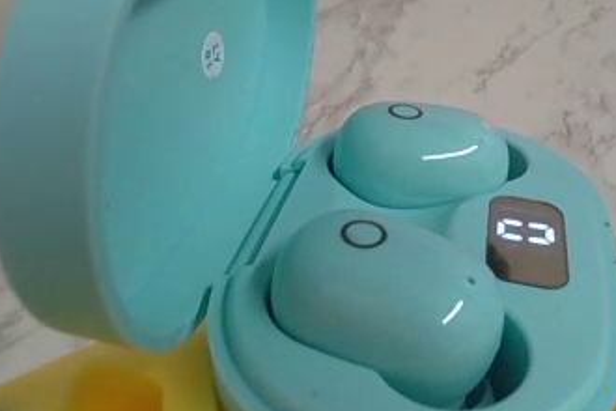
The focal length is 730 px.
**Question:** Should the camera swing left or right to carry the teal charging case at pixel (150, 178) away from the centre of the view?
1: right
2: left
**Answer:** 1: right

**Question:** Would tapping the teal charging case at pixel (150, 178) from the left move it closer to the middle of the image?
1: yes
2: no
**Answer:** 1: yes

